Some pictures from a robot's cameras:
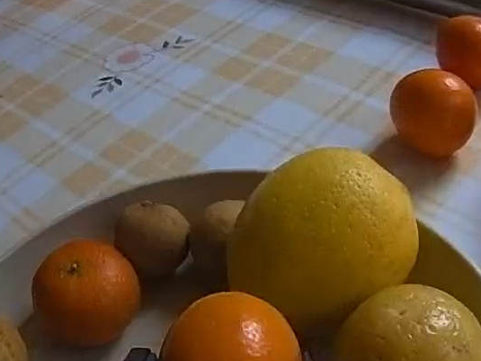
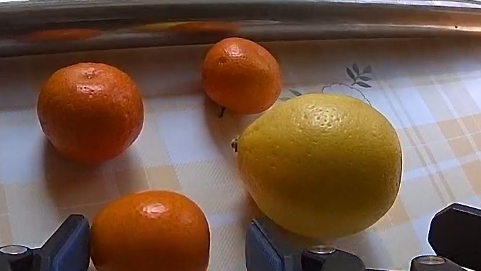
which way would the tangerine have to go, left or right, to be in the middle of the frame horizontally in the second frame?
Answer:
right
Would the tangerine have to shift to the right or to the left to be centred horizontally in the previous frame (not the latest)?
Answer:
right
